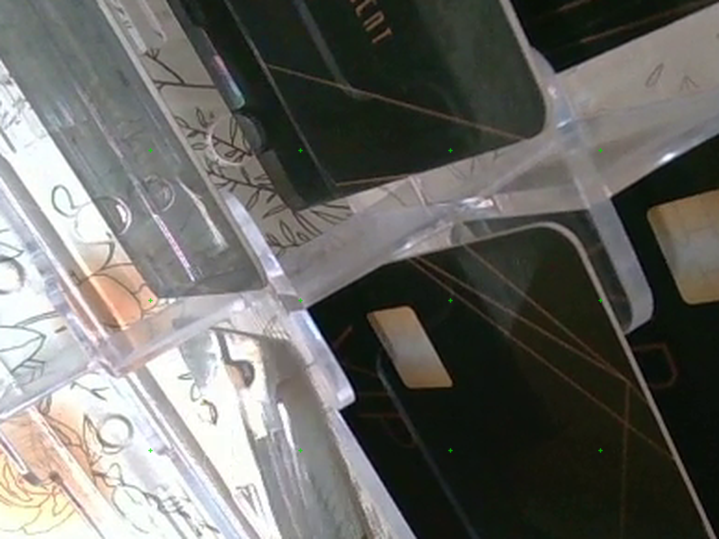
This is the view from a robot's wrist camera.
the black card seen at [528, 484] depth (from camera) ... 8.1 cm.
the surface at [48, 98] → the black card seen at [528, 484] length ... 11.0 cm.
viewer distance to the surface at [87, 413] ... 14.4 cm.
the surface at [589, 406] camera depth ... 7.0 cm.
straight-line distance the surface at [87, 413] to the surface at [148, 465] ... 1.6 cm.
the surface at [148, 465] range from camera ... 14.8 cm.
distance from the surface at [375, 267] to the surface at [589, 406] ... 2.6 cm.
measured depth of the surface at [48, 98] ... 13.7 cm.
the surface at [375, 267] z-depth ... 7.8 cm.
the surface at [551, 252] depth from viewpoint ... 6.4 cm.
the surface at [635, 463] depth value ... 7.0 cm.
